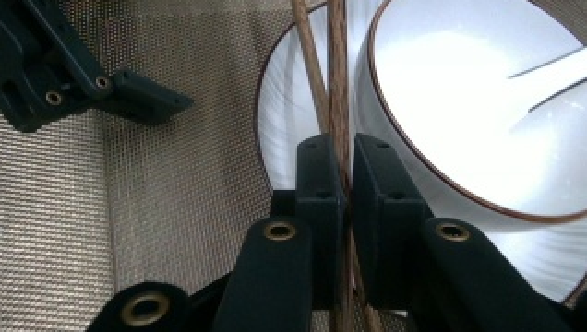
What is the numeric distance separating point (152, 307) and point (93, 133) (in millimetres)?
155

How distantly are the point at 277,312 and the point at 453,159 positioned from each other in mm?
139

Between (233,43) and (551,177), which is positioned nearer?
(551,177)

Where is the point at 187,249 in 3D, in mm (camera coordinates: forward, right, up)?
(180, -47, -37)

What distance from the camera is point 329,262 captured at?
81mm

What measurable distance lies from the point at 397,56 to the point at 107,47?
151 millimetres

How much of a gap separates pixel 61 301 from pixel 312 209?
5.35 inches

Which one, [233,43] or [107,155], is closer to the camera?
[107,155]

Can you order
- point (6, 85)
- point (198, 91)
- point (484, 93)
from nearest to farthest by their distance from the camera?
point (6, 85), point (484, 93), point (198, 91)

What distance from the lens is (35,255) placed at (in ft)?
0.552

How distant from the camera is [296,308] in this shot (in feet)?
0.186

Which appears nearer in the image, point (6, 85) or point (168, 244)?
point (6, 85)

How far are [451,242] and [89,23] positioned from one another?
222mm

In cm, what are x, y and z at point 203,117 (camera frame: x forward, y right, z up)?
(20.7, -4.6, 2.5)

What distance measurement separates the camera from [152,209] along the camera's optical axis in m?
0.184

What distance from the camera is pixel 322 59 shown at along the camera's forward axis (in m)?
0.211

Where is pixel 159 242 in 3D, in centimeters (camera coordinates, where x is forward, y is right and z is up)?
(17.9, -5.9, -3.4)

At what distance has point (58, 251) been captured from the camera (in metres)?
0.170

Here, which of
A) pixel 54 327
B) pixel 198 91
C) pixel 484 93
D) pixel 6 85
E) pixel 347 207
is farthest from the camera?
pixel 198 91

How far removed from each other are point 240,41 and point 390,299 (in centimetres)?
18.6

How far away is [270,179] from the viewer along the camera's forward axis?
0.167 metres

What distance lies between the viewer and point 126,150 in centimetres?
19.2

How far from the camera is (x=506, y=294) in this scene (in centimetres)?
5.7
